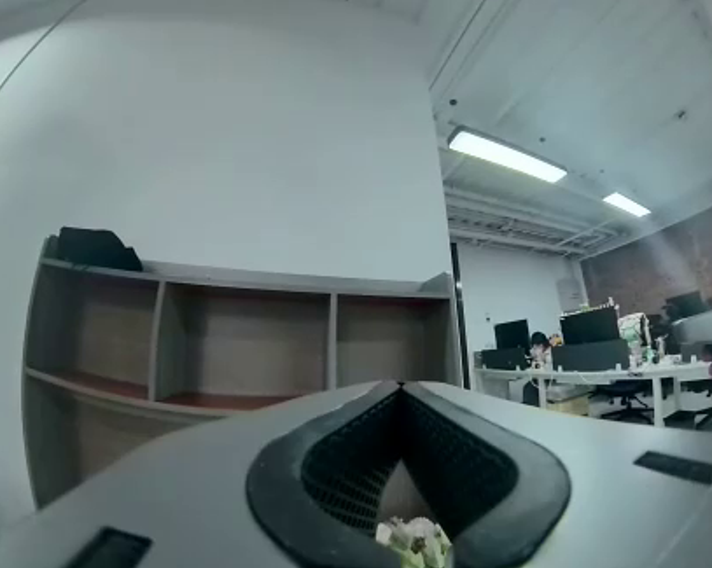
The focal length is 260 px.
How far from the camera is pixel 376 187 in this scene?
2.357 feet

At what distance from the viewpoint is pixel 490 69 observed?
4.238 feet

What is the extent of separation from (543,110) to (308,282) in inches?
91.39

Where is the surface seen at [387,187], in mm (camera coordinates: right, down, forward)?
(87, -279, 726)

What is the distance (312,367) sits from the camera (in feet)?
1.94

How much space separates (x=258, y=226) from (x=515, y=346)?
316.3cm

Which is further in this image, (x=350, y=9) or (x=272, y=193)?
(x=350, y=9)

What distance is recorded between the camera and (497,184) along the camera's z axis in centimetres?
256.4

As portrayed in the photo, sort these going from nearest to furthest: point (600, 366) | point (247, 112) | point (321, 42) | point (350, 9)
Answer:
point (247, 112)
point (321, 42)
point (350, 9)
point (600, 366)

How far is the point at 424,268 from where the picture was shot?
0.70m

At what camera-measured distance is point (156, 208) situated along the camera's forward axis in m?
0.57

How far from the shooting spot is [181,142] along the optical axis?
2.012ft

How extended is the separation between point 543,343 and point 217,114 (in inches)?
129.49

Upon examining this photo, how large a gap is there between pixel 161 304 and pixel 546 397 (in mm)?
3110

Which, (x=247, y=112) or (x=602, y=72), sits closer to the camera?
(x=247, y=112)

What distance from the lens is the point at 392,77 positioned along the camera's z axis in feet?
2.82

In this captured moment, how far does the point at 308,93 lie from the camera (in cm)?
74.1

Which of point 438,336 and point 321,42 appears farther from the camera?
point 321,42

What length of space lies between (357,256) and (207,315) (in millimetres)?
374

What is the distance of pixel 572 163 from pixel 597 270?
3020 millimetres

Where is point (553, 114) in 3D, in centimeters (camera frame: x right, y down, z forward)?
(161.6, -139.6, 153.1)

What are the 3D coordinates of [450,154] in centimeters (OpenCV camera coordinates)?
(85.1, -119.0, 212.9)

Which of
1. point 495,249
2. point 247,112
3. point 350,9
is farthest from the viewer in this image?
point 495,249
